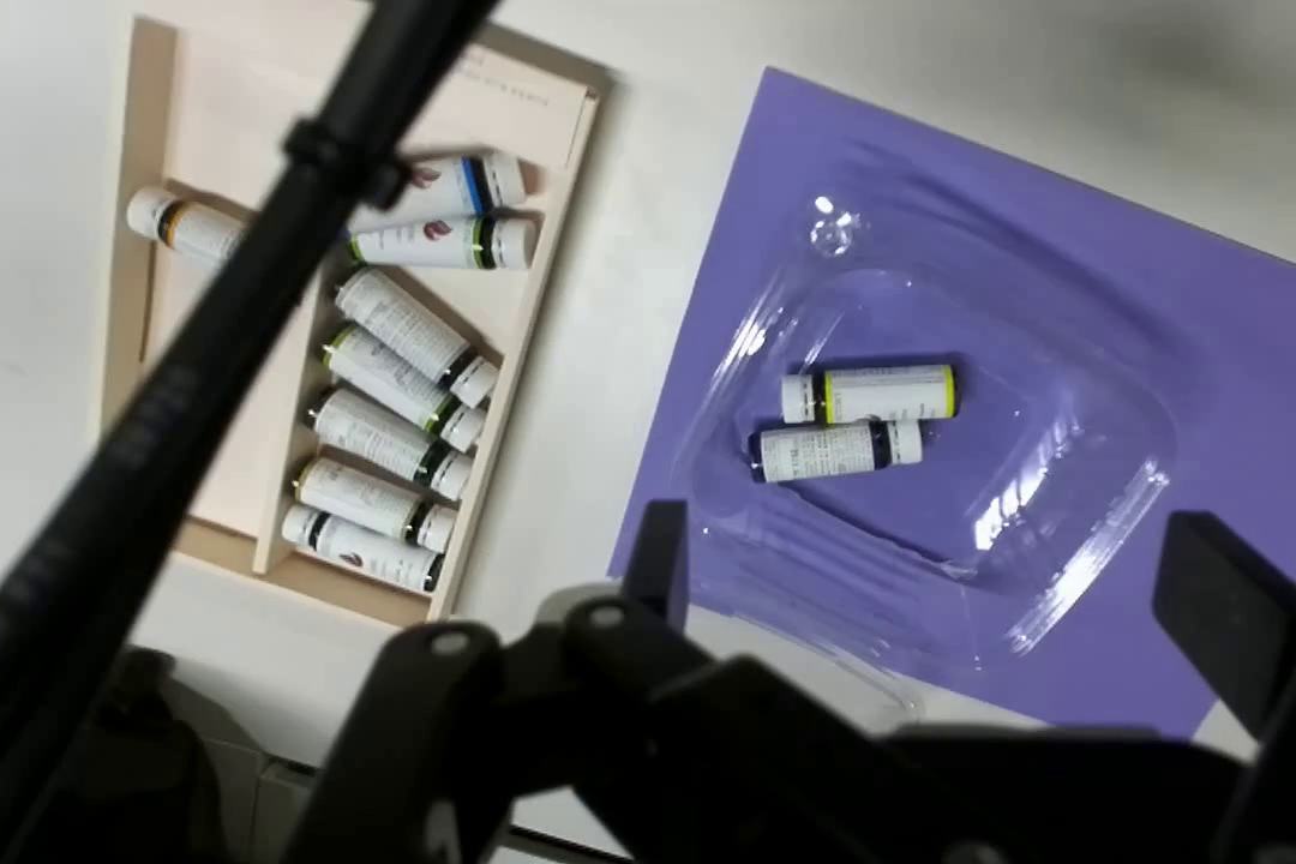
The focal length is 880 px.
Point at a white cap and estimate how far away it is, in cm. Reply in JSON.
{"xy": [798, 403], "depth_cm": 39.4}
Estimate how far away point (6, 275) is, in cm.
41.1
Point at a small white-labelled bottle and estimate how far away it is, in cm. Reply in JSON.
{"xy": [393, 562], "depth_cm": 43.6}
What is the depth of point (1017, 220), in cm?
37.9
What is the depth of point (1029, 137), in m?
0.366
